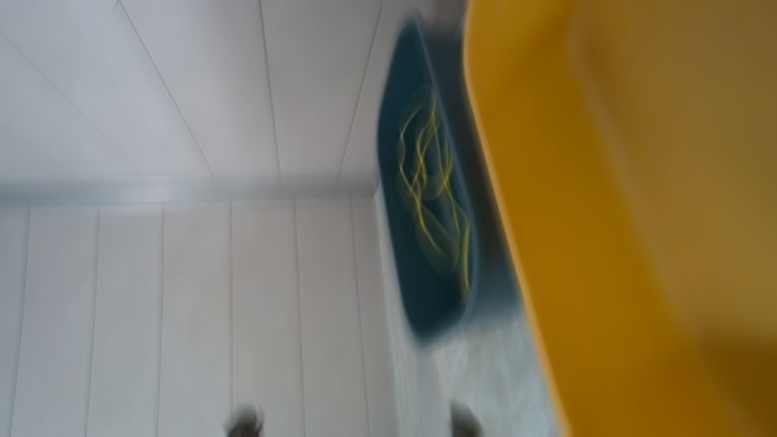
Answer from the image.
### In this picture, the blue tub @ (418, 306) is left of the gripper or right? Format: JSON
{"answer": "right"}

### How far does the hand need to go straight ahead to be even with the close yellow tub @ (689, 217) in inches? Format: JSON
{"answer_in": 2.8}

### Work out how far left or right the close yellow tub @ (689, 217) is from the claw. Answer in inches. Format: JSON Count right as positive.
{"right_in": 5.6}

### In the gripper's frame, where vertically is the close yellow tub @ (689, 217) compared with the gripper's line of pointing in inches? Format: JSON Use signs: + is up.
{"up_in": 1.0}

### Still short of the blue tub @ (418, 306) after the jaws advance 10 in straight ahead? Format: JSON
{"answer": false}

